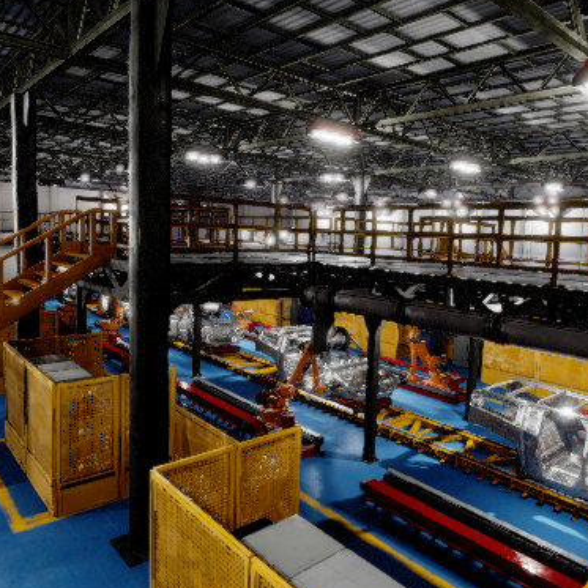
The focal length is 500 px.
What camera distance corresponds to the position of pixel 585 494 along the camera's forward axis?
813cm

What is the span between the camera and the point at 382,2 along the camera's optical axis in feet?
29.1

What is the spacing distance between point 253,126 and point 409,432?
1441 cm

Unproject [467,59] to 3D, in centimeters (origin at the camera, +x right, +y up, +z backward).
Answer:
(416, 560, -1134)

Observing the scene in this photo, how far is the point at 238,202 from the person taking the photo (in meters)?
10.9

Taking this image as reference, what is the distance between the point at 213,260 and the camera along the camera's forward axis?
1144 cm

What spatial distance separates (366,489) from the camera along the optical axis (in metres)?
8.68

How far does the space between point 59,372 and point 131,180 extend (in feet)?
13.7

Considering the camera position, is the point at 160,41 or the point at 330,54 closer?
the point at 160,41

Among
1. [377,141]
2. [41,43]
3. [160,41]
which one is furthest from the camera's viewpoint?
[377,141]

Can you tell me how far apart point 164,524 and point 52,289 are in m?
6.12

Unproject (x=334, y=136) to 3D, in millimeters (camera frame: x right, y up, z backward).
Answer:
(1248, 4449, -14048)

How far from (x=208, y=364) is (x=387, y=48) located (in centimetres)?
1249

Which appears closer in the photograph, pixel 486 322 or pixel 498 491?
pixel 486 322

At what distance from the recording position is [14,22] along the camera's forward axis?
11950 mm

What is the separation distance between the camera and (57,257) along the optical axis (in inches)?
492

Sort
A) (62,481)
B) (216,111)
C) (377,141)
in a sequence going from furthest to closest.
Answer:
(377,141) > (216,111) > (62,481)

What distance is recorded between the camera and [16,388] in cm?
1134

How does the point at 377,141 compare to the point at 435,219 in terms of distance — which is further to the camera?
the point at 377,141

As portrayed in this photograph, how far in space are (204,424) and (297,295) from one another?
12.7 ft

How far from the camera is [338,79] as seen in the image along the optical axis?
45.3 feet

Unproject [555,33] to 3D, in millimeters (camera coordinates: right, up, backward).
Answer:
(3928, 3903, -6925)

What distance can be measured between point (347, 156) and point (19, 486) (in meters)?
20.7
